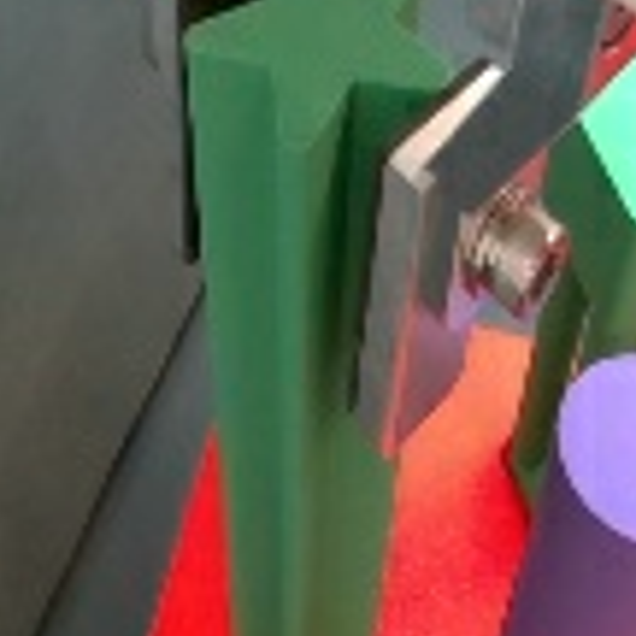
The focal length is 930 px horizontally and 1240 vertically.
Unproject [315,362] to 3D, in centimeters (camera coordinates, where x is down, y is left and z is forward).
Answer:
(0.5, 0.1, 14.6)

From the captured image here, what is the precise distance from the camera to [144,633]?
1.015 ft

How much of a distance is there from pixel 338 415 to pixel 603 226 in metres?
0.08

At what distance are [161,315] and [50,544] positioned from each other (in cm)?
8.7

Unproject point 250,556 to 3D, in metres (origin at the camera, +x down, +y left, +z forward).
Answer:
(0.036, 0.014, 0.182)

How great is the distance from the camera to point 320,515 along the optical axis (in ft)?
0.57

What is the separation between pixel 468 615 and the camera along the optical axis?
0.857 ft

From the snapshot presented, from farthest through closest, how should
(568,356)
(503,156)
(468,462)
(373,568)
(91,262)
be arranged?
(91,262) → (468,462) → (568,356) → (373,568) → (503,156)

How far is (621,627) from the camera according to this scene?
0.558 ft

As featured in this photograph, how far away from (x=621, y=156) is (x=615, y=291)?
2.2 centimetres

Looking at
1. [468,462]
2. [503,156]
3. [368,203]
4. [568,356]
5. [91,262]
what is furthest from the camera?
[91,262]

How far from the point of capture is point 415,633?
258 millimetres

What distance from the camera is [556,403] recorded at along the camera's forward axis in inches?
10.29

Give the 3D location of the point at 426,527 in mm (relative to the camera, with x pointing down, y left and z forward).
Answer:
(47, -33, 277)

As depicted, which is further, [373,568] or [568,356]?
[568,356]

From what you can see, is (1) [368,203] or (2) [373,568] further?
(2) [373,568]

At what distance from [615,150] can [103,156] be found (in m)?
0.21

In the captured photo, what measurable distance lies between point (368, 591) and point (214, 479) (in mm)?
101

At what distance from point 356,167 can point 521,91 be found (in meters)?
0.03

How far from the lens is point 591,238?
21.5 centimetres

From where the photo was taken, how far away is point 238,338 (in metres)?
0.15

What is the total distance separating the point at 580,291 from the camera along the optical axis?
0.793 feet

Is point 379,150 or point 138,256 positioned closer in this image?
point 379,150
